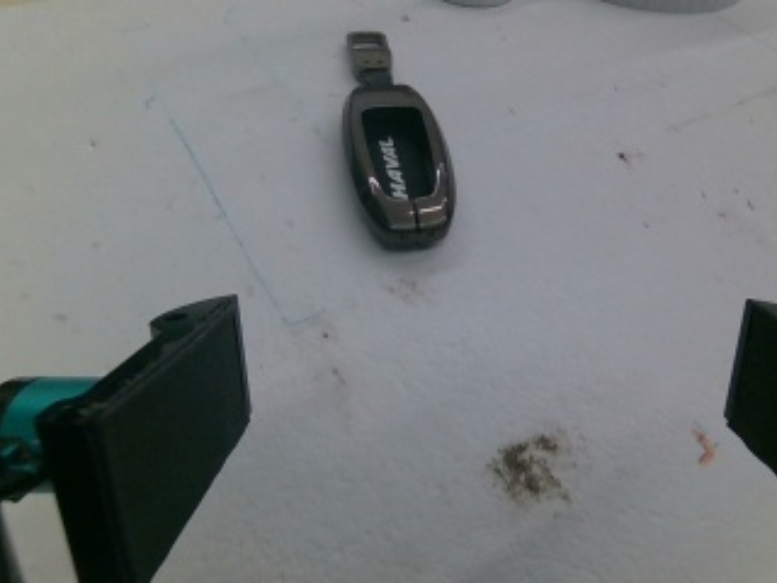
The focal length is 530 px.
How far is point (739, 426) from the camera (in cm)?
9.4
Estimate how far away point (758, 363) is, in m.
0.090
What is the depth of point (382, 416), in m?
0.157
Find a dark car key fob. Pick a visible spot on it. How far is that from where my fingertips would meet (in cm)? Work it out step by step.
Where the fingertips would meet: at (479, 326), depth ≈ 11.4 cm
Dark car key fob: at (396, 151), depth ≈ 20.9 cm
Ahead = object depth − fingertip depth = 20.9 − 11.4 = 9.5 cm
Right of the fingertips ≈ -2.5 cm
Down from the fingertips ≈ -6.3 cm
Total distance = √(ahead² + right² + down²) = √(9.5² + (-2.5)² + (-6.3)²) = 11.7 cm
